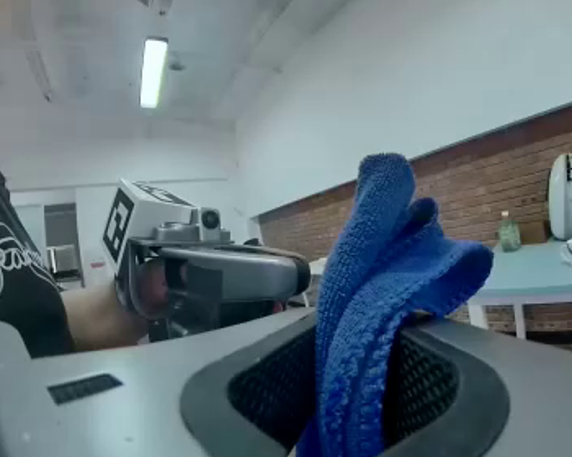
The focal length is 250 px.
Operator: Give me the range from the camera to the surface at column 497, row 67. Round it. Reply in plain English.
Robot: Close to 0.9 m.
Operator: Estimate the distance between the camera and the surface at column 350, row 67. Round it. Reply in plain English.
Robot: It's 1.8 m away.
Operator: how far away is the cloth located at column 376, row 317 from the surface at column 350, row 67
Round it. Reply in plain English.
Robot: Looks like 2.3 m.
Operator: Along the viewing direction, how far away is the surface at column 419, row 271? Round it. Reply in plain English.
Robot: 0.1 m from the camera.
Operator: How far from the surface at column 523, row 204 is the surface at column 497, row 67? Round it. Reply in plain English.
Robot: approx 0.9 m
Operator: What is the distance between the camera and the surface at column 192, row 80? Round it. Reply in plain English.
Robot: It's about 2.9 m away.
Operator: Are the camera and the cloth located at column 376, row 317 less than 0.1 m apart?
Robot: yes
